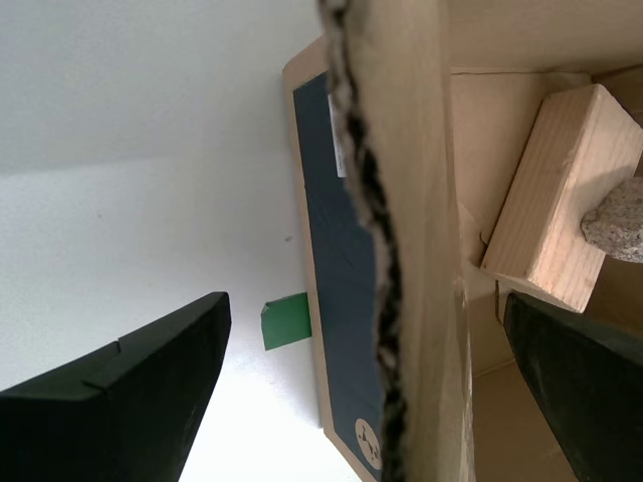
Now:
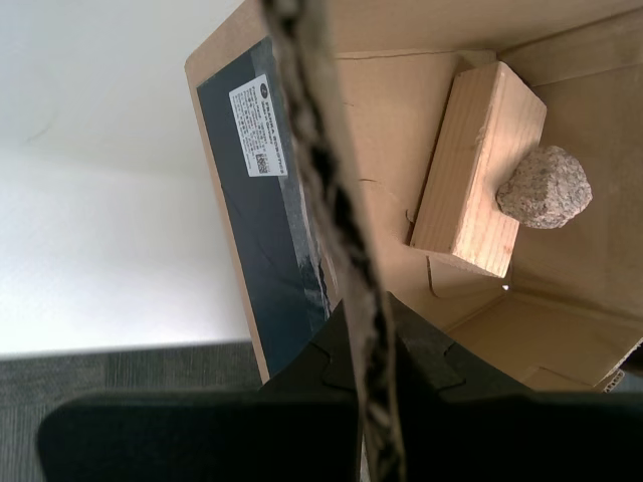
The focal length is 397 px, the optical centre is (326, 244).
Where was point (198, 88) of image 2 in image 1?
[294, 91]
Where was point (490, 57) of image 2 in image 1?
[585, 80]
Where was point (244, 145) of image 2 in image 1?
[333, 146]
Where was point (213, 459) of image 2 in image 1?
on the gripper
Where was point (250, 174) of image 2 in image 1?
[340, 174]
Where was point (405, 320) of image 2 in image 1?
on the gripper
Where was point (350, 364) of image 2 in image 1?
on the gripper
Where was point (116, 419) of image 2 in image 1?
on the gripper
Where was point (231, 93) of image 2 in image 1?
[326, 97]
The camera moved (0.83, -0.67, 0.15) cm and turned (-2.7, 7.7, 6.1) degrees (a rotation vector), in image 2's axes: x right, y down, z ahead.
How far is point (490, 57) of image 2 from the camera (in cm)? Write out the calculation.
In image 1: (585, 80)
Lens distortion: small
Corrected for the turn = (585, 80) rotated by (2.7, -7.7, -6.1) degrees = (501, 48)
Parallax in x = 501 − 490 = 11 px
Pixels from centre = 501 − 326 = 175 px
Depth = (focal length × move right − pixels from centre × move ahead) / parallax = (397 × 0.83 − 175 × 0.15) / 11 = (329.51 − 26.25) / 11 = 303.26 / 11 = 27.6 cm
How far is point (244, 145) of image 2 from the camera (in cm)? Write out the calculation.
In image 1: (333, 146)
Lens distortion: small
Corrected for the turn = (333, 146) rotated by (2.7, -7.7, -6.1) degrees = (268, 128)
Parallax in x = 268 − 244 = 24 px
Pixels from centre = 268 − 326 = -58 px
Depth = (focal length × move right − pixels from centre × move ahead) / parallax = (397 × 0.83 − (-58) × 0.15) / 24 = (329.51 − (-8.7)) / 24 = 338.21 / 24 = 14.1 cm
